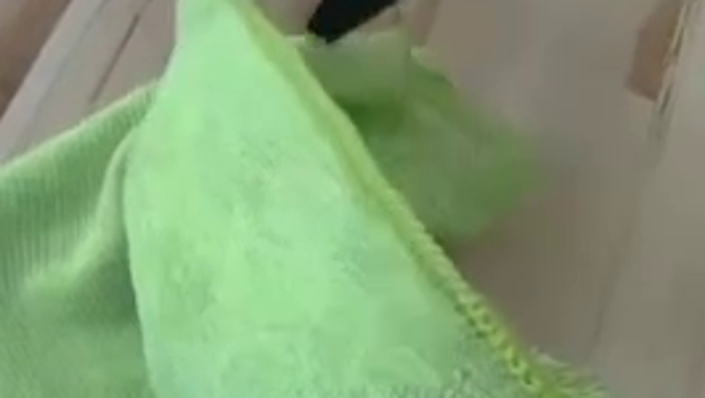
Input: the depth at the spot at (72, 301) in inches?
Output: ~9.1 inches
Input: how far away is the spot at (621, 253) from the camera in this shot
In inches, please.
Output: ~10.6 inches
Input: how far away is the spot at (547, 253) from the camera in this shot
In inches, please.
Output: ~10.4 inches
Input: I need to know which is nearer the camera, the spot at (396, 35) or the spot at (72, 221).
Output: The spot at (72, 221)
Input: Estimate how far from the lens the spot at (616, 41) is. In inches, please.
Output: ~11.7 inches
Input: I'd like to know the distance between the spot at (547, 253) and the spot at (396, 35). In inches, please.
Output: ~3.2 inches
Input: From where this photo was taken, how far away is the spot at (595, 70) in inches?
Output: ~11.5 inches
